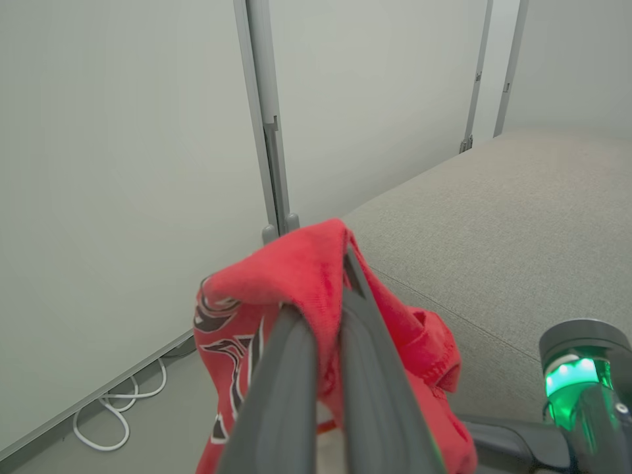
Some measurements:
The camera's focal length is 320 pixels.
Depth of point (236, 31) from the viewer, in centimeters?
59

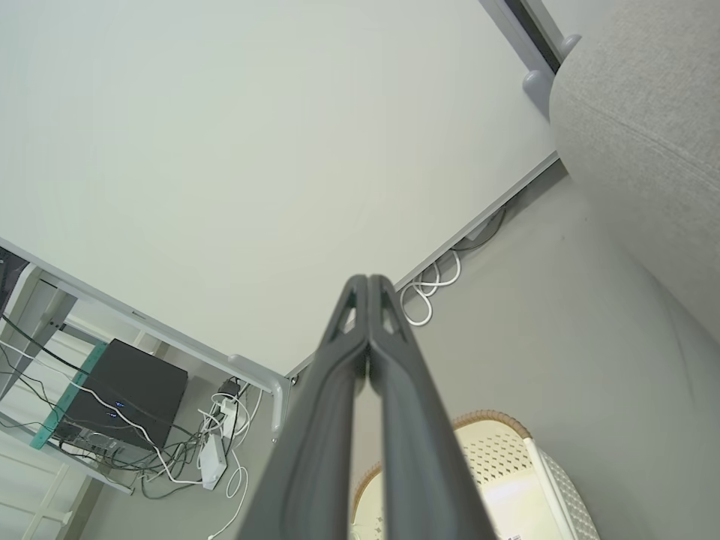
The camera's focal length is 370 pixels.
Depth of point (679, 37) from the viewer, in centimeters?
24

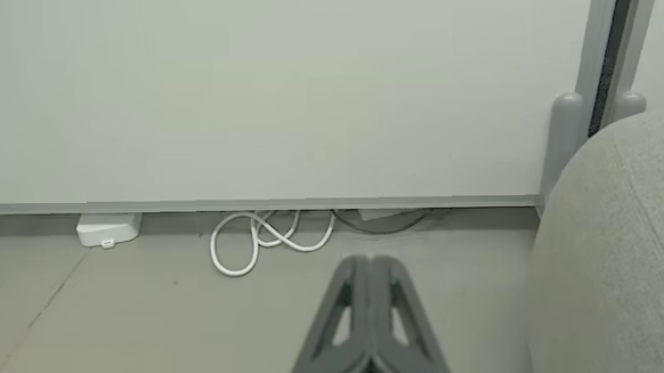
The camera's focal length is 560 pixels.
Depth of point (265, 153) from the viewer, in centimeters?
82

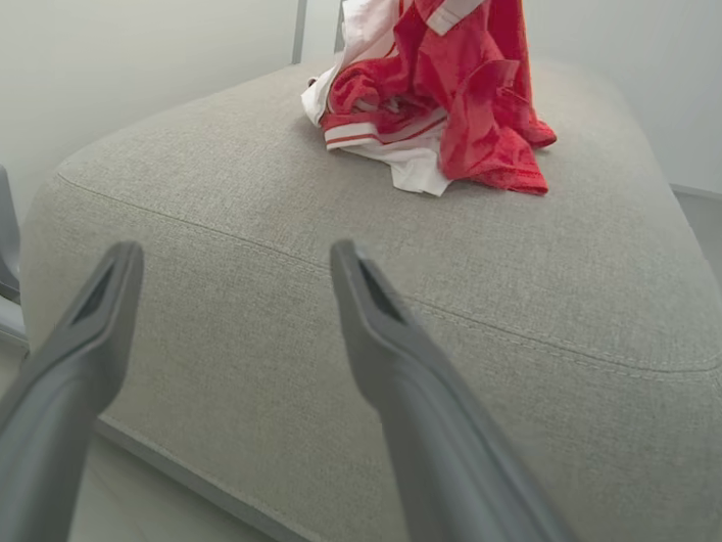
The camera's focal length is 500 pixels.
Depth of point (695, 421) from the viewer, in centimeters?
30

